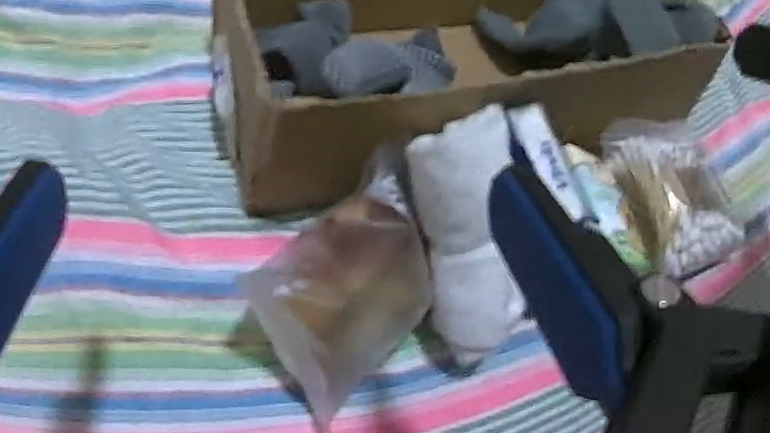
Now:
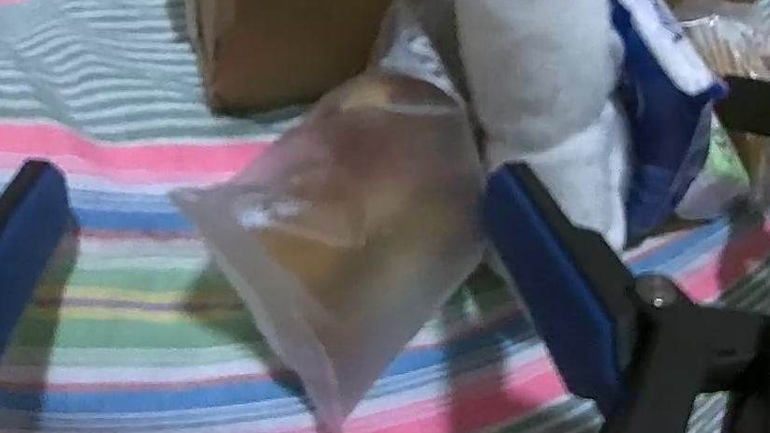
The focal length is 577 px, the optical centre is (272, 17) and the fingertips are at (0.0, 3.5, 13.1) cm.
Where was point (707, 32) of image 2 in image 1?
[633, 150]
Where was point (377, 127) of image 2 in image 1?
[359, 234]
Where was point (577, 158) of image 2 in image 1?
[485, 259]
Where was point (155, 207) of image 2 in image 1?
[210, 279]
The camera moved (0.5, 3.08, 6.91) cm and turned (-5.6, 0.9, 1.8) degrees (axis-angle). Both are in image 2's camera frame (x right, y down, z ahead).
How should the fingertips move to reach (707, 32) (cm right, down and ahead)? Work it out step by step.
Match in image 1: (633, 150)
Lens distortion: too large to triangulate
Estimated depth ≈ 16.9 cm
Right of the camera ≈ 16.1 cm
Down from the camera ≈ 0.6 cm
Offset = (right, down, depth) - fingertips = (16.1, 0.6, 16.9) - (0.0, 3.5, 13.1) = (16.1, -2.9, 3.8) cm
Between the fingers? no
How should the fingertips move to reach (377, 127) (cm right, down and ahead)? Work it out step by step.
Match in image 1: (359, 234)
Lens distortion: too large to triangulate
Estimated depth ≈ 11.4 cm
Right of the camera = (x - centre x) · depth / focal length = (377 - 272) · 11.4 / 577 = 2.1 cm
Down from the camera = (y - centre y) · depth / focal length = (127 - 17) · 11.4 / 577 = 2.2 cm
Offset = (right, down, depth) - fingertips = (2.1, 2.2, 11.4) - (0.0, 3.5, 13.1) = (2.1, -1.3, -1.7) cm
Between the fingers? maybe
